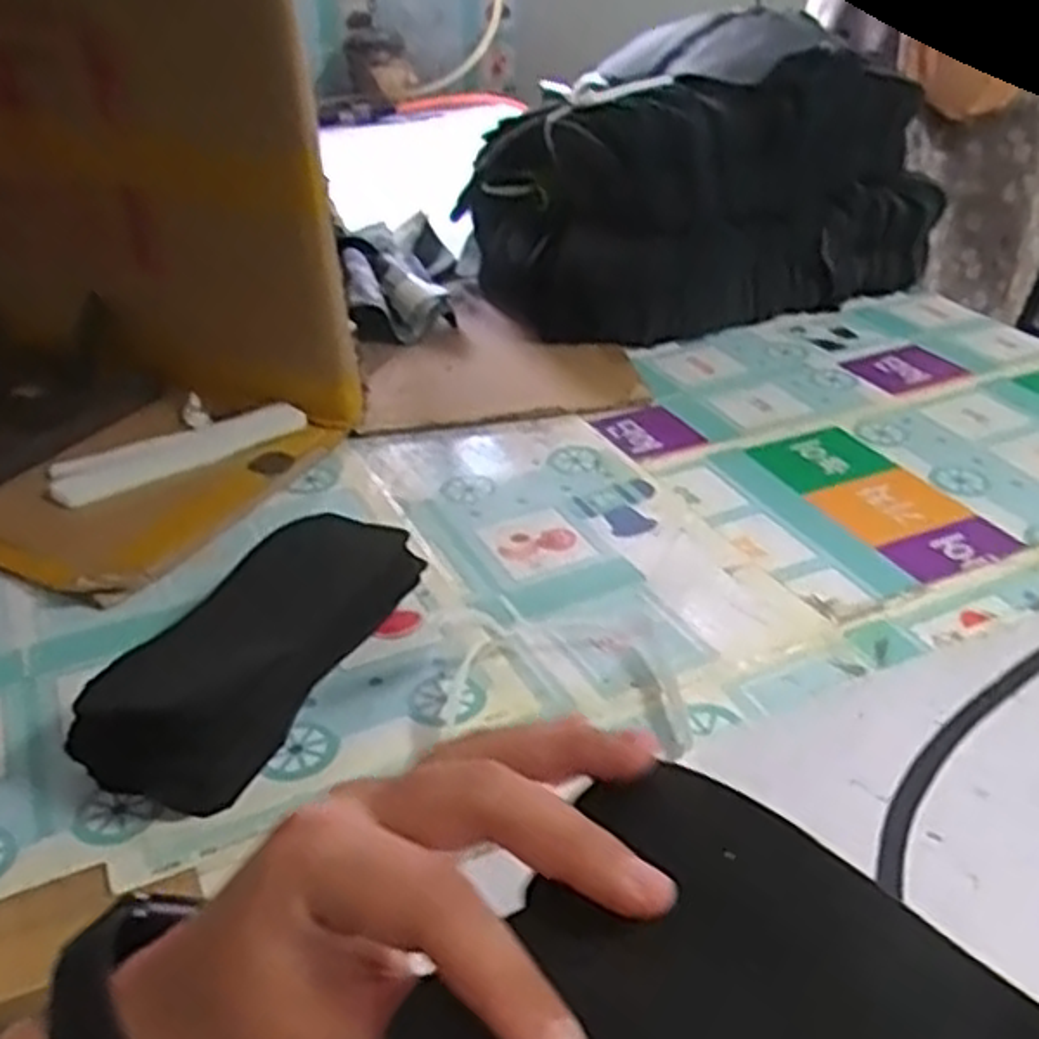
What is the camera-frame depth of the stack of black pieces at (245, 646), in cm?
53.5
